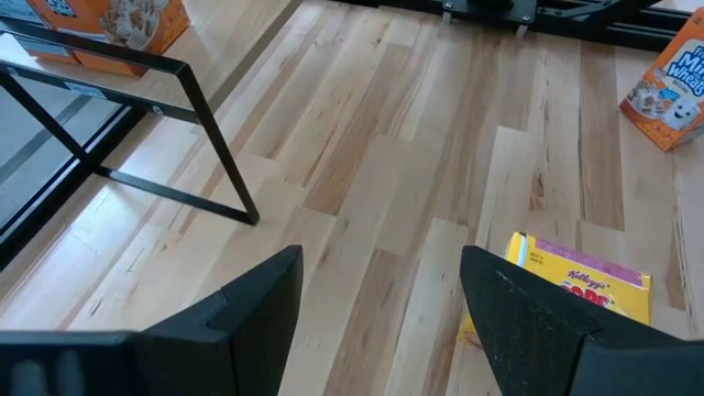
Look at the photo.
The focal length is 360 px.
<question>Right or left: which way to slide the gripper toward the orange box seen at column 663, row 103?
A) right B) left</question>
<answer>A) right</answer>
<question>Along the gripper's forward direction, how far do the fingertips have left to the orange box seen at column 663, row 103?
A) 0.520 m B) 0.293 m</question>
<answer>B) 0.293 m</answer>
